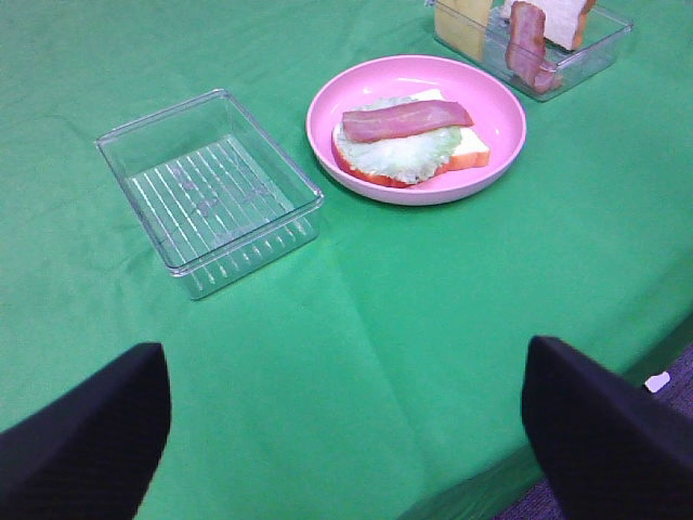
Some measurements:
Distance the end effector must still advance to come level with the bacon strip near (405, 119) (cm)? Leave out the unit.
42.1
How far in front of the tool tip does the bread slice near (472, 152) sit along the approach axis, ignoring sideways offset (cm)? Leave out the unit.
38.9
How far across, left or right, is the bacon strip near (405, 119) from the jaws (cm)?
6.5 to the right
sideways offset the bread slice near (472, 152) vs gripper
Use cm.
12.5 to the right
